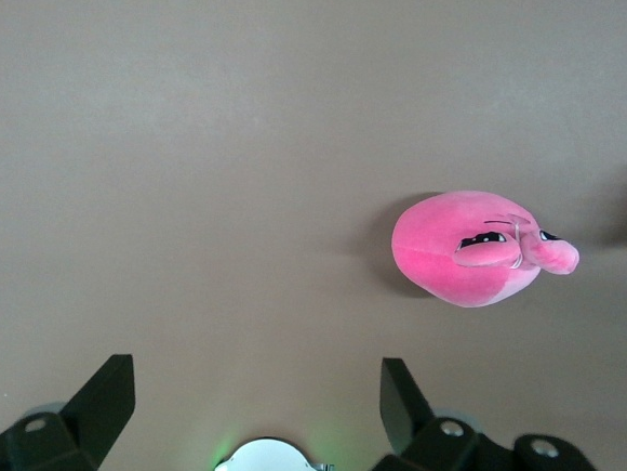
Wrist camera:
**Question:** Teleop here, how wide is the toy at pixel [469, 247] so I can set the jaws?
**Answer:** roughly 6.5 inches

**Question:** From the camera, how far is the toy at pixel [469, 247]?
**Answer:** Looks like 17.1 inches.

